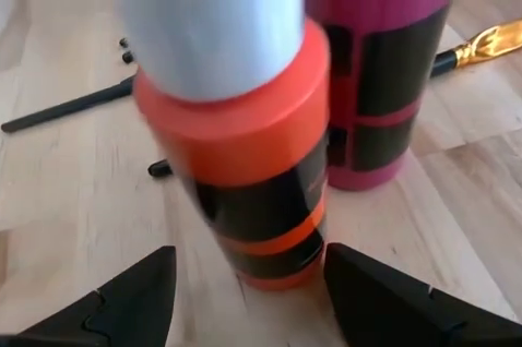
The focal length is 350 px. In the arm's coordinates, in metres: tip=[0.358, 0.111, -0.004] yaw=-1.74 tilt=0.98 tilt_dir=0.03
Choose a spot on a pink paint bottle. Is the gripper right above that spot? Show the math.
Pink paint bottle: at (383, 32)
Where the gripper would land: (258, 256)
Gap right in the picture ~ 0.038 m
Gap up in the picture ~ 0.022 m
Picture right, in the arm's axes = (cos(yaw), sin(yaw)) = (cos(-1.74), sin(-1.74)) = (-0.168, -0.986)
Picture up, in the arm's axes = (-sin(yaw), cos(yaw)) = (0.986, -0.168)
Move = gap right * picture right + gap up * picture up = 0.038 * (-0.168, -0.986) + 0.022 * (0.986, -0.168) = (0.015, -0.041) m
Target = tip + move = (0.358, 0.111) + (0.015, -0.041) = (0.373, 0.070) m
Distance to move = sqrt(0.015**2 + (-0.041)**2) = 0.044 m
Lined up (within 0.02 m)? 0.044 >= 0.02, so no
